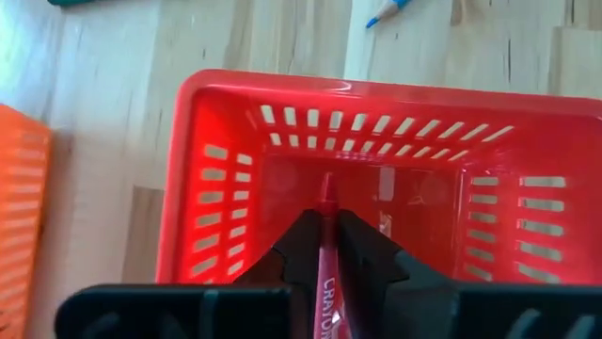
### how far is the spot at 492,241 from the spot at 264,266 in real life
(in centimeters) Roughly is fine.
9

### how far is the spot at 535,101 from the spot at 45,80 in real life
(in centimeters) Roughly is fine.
19

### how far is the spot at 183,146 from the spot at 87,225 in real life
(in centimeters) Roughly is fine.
10

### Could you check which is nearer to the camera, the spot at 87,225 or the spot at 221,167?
spot at 221,167

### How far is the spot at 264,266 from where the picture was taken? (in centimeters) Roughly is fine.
6

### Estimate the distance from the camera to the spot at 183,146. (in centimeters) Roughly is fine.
8

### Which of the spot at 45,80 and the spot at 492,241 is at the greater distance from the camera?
spot at 45,80

